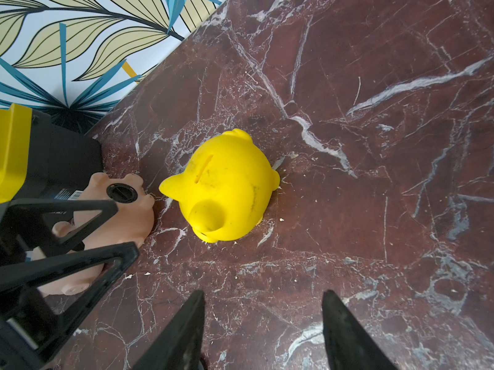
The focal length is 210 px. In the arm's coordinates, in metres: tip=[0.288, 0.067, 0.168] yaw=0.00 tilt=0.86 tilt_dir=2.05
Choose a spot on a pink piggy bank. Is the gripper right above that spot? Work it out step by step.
Pink piggy bank: at (129, 226)
Going straight down, the gripper lands at: (330, 269)
Gap right in the picture ~ -0.286 m
Gap up in the picture ~ 0.046 m
Picture right, in the arm's axes = (cos(yaw), sin(yaw)) = (cos(0.00), sin(0.00)) = (1.000, 0.000)
Picture up, in the arm's axes = (-sin(yaw), cos(yaw)) = (0.000, 1.000)
Move = gap right * picture right + gap up * picture up = -0.286 * (1.000, 0.000) + 0.046 * (0.000, 1.000) = (-0.286, 0.046) m
Goal = tip + move = (0.288, 0.067) + (-0.286, 0.046) = (0.002, 0.113) m
Distance to move = sqrt((-0.286)**2 + 0.046**2) = 0.290 m
Lined up (within 0.02 m)? 0.290 >= 0.02, so no
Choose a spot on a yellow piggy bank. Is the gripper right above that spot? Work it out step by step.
Yellow piggy bank: at (222, 190)
Going straight down, the gripper lands at: (330, 269)
Gap right in the picture ~ -0.078 m
Gap up in the picture ~ 0.070 m
Picture right, in the arm's axes = (cos(yaw), sin(yaw)) = (cos(0.00), sin(0.00)) = (1.000, 0.000)
Picture up, in the arm's axes = (-sin(yaw), cos(yaw)) = (0.000, 1.000)
Move = gap right * picture right + gap up * picture up = -0.078 * (1.000, 0.000) + 0.070 * (0.000, 1.000) = (-0.078, 0.070) m
Goal = tip + move = (0.288, 0.067) + (-0.078, 0.070) = (0.210, 0.137) m
Distance to move = sqrt((-0.078)**2 + 0.070**2) = 0.105 m
Lined up (within 0.02 m)? 0.105 >= 0.02, so no
